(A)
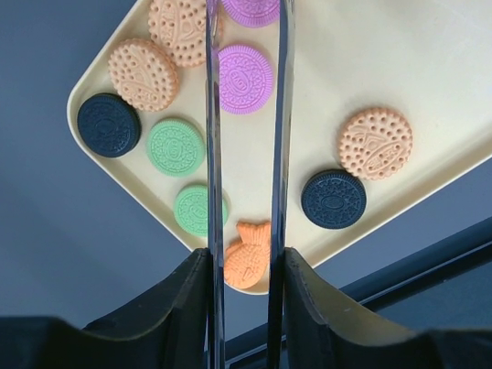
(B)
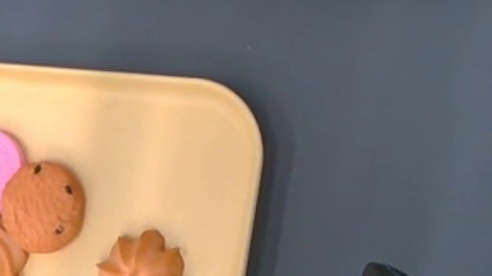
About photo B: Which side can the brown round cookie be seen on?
Left.
